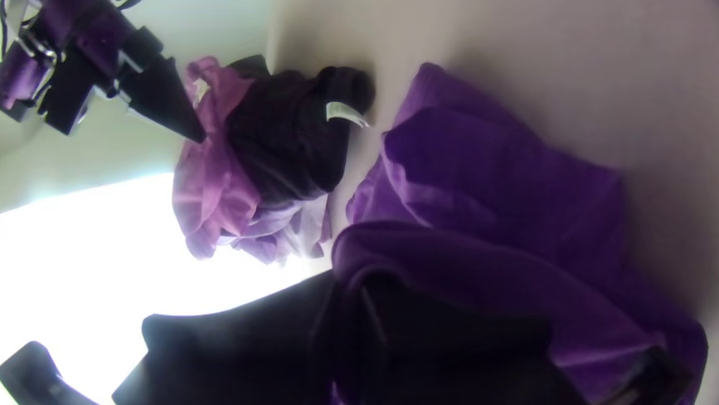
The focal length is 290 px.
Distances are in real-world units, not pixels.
What distance is there between the point at 285,188 and the point at 415,18? Answer: 20.3 cm.
What distance is there between the point at 323,168 and the point at 515,89? Answer: 19.2 cm.
What distance is there between the point at 291,145 and the point at 393,26? Answer: 15.2 cm.
What's the camera depth reading for the point at 415,18? Answer: 19.3 cm.
does the camera sit more than 200 cm from the point at 222,17
True or false? Answer: False.
